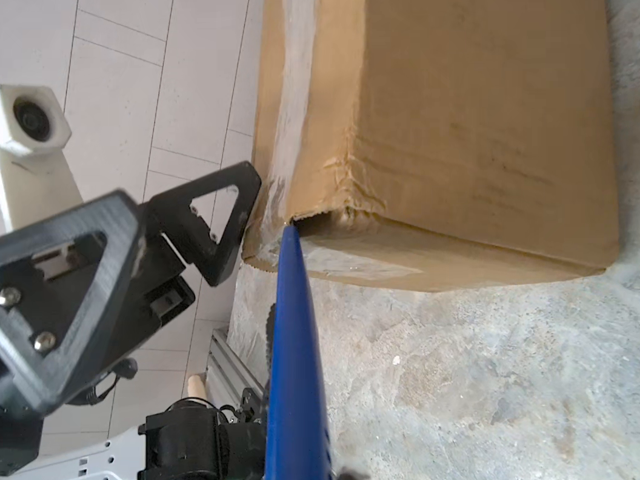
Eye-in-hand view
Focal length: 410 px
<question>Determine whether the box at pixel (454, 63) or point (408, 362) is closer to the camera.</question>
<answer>The box at pixel (454, 63)</answer>
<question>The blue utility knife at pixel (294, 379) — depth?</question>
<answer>Approximately 9.4 cm</answer>
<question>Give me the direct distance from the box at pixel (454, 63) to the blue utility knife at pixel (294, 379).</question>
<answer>Approximately 13.8 cm</answer>
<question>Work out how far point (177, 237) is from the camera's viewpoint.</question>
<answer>Approximately 25.3 cm</answer>
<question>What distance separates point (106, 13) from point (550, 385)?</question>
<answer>Approximately 72.9 cm</answer>
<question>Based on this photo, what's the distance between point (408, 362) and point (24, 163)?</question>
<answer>Approximately 29.0 cm</answer>
